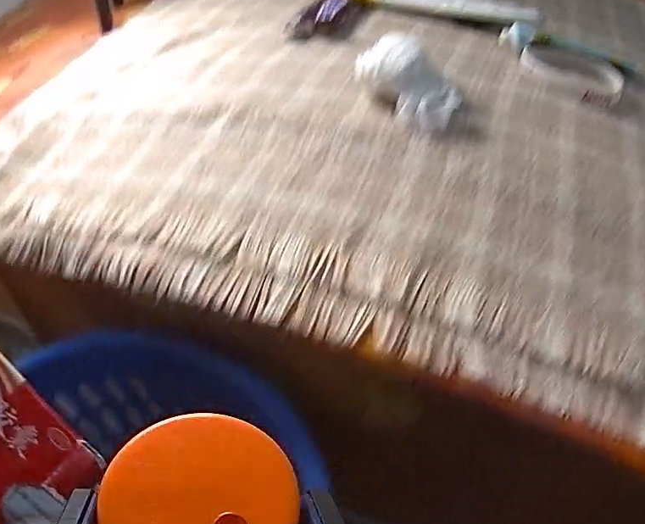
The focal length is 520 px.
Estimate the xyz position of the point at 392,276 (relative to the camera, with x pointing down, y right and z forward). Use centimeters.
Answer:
(0.6, 2.9, 21.7)

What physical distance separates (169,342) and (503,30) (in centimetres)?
31.7

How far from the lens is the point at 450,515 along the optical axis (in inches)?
10.36

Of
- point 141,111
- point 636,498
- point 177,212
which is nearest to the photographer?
point 636,498

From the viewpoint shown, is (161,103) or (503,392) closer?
(503,392)

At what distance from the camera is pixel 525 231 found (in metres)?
0.23

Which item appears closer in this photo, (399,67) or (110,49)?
(399,67)

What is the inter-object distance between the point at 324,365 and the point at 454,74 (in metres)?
0.22

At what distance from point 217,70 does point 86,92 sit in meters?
0.11

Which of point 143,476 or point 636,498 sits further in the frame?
point 636,498

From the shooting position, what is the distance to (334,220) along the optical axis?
0.24 metres

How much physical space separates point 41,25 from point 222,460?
2.447 feet

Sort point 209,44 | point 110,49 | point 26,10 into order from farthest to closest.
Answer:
point 26,10 > point 110,49 > point 209,44

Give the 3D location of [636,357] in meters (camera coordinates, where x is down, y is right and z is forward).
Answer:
(0.030, 0.131, 0.184)

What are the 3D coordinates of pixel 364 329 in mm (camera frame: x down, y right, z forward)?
(26, 16, 203)

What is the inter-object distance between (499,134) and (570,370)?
0.475 feet

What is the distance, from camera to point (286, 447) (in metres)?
0.22

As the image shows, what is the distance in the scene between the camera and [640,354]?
184 millimetres

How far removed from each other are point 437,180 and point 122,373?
0.686 feet

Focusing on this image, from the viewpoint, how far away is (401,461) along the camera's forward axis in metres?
0.24

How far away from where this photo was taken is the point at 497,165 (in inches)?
10.15

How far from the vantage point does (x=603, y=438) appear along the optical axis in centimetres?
16.6

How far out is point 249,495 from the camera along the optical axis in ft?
0.33
